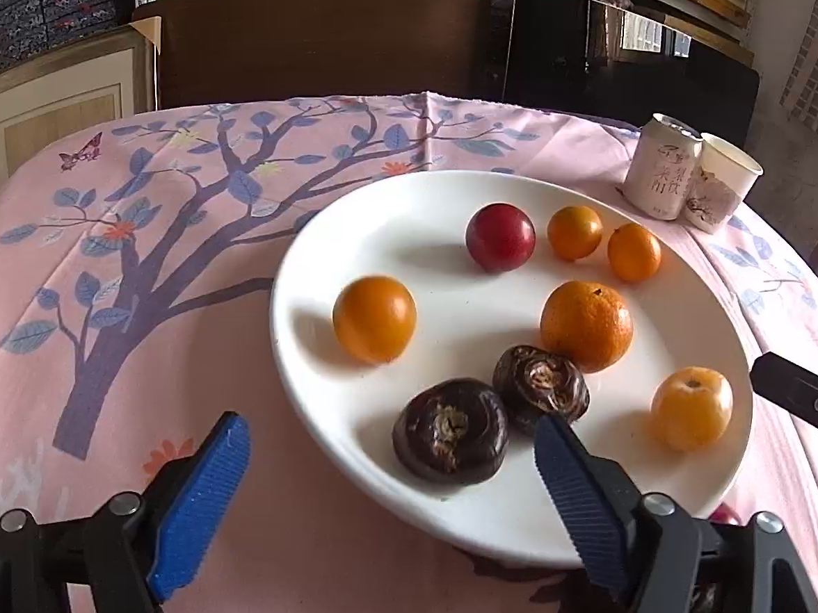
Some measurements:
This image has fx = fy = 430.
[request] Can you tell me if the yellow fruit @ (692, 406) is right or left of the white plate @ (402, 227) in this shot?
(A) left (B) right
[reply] (B)
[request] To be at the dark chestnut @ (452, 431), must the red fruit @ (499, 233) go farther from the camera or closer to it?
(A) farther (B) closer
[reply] (B)
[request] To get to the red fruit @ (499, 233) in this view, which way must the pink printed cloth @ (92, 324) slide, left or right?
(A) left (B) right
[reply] (B)
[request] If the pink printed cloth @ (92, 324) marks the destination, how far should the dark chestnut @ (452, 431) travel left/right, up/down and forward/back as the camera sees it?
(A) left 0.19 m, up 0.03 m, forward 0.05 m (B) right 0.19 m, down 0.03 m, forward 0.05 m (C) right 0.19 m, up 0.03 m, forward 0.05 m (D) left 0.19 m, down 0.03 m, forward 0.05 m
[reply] (A)
